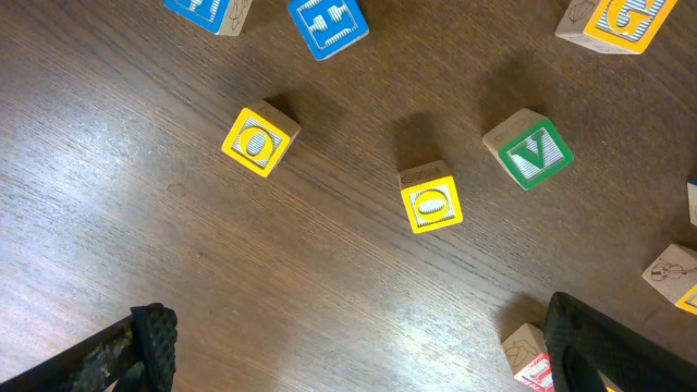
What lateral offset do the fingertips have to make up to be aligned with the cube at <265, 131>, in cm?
left: 4.5
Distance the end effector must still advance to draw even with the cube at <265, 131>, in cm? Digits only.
11.9
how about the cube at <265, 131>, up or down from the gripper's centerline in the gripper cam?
up
